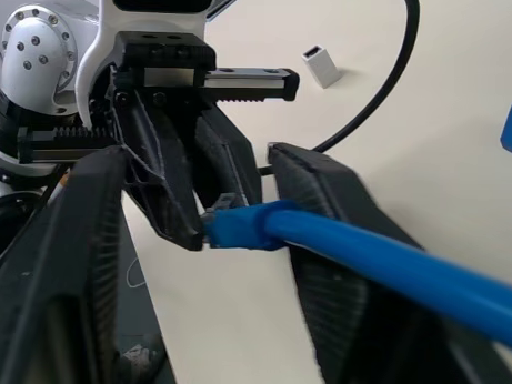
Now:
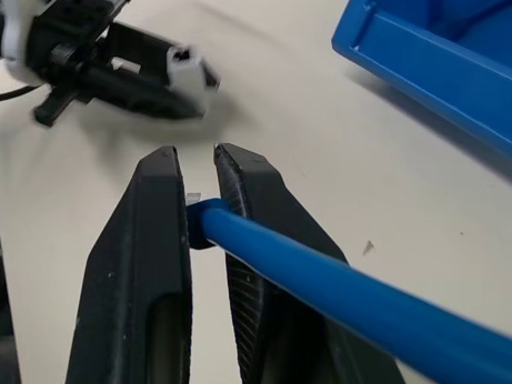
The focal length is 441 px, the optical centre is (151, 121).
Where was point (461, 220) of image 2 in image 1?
out of view
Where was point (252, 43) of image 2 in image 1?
[407, 134]
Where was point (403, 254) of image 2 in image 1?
out of view
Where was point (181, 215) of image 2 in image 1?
on the gripper
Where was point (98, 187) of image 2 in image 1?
[270, 292]
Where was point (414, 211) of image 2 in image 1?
out of view
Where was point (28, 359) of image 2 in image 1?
out of view
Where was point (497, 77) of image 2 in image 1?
out of view
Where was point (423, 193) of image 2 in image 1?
out of view
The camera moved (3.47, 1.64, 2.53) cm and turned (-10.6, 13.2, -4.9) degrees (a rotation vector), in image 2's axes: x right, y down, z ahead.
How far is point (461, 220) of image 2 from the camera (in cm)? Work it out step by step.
Match in image 1: out of view, so can't triangulate
Depth ≈ 17.8 cm
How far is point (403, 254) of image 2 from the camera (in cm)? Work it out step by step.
Match in image 1: out of view, so can't triangulate
Depth ≈ 17.9 cm
